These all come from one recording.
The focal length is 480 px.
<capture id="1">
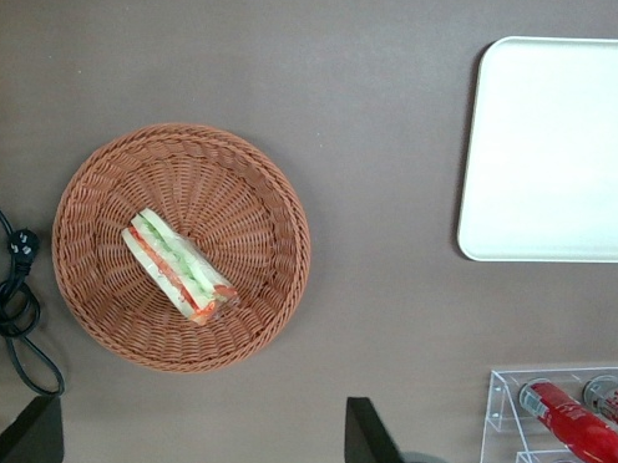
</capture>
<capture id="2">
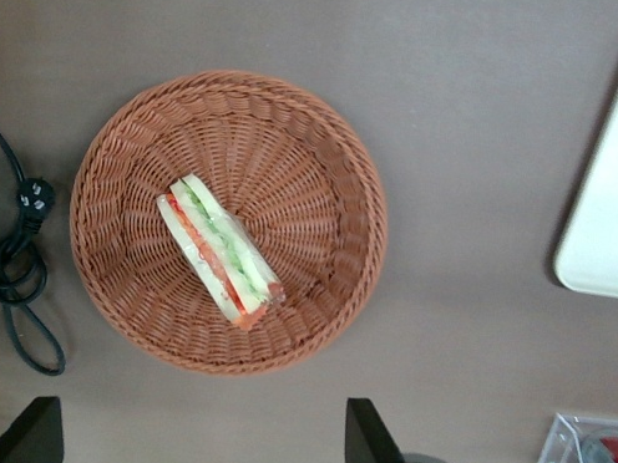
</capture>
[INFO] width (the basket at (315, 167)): 11.4 inches
